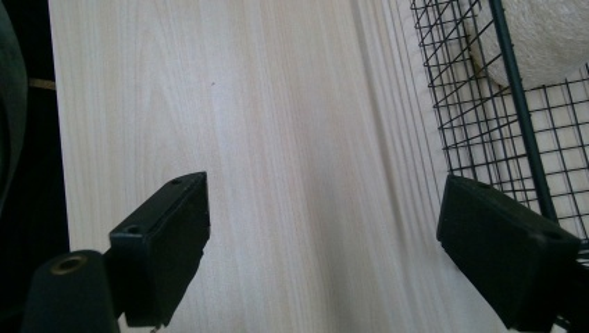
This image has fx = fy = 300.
Q1. the depth at the surface at (145, 228)? Reply in plain English.
A1. As far as I can tell, the surface at (145, 228) is 6.5 cm from the camera.

Q2. Measure the surface at (145, 228) to the surface at (147, 120), straight line. Reply in plain English.
A2. From the surface at (145, 228) to the surface at (147, 120) it is 15.4 cm.

Q3. Give me the depth of the surface at (318, 190). Reply in plain English.
A3. The distance between the lens and the surface at (318, 190) is 18.6 cm.

Q4. Please tell me the depth of the surface at (213, 153) as seen from the camera. Reply in plain English.
A4. The picture puts the surface at (213, 153) at a depth of 19.2 cm.

